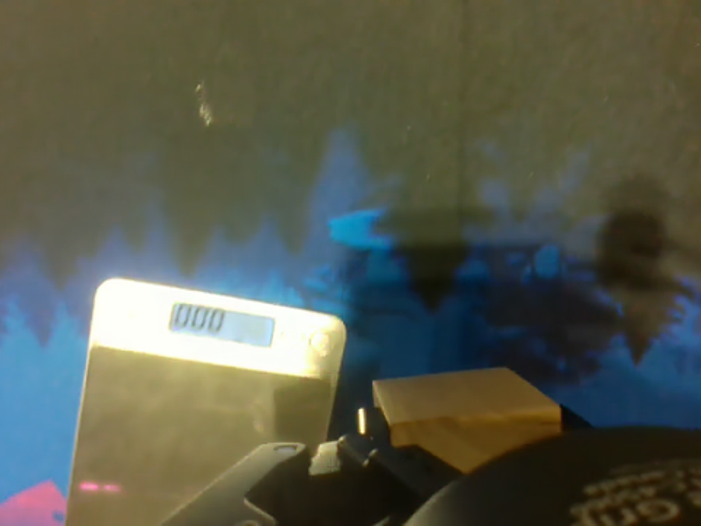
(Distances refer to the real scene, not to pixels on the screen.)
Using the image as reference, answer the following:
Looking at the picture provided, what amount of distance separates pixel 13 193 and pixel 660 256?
0.929ft

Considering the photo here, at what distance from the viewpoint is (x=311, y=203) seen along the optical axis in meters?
0.286

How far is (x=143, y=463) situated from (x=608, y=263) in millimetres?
223

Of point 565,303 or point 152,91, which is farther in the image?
point 565,303

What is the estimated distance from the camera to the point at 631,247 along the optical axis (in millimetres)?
299

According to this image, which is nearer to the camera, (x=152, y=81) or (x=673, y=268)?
(x=152, y=81)

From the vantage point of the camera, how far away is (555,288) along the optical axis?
0.980 ft

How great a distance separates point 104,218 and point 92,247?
0.044 ft

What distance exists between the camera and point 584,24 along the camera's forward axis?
0.933 ft

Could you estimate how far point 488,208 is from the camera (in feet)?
0.958

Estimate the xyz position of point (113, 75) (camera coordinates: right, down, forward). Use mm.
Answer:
(-98, -77, 274)

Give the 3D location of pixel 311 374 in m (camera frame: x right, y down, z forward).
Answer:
(-0.017, 0.048, 0.286)

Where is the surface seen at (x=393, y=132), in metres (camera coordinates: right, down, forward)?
(0.019, -0.056, 0.285)

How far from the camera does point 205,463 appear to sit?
28.6 cm

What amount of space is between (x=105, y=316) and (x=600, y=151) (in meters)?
0.225

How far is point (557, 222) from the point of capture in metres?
0.295

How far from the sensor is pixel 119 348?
0.279 meters

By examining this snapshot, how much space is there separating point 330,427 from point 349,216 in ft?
0.312

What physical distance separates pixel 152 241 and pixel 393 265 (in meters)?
0.105

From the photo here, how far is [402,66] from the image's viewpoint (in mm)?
281
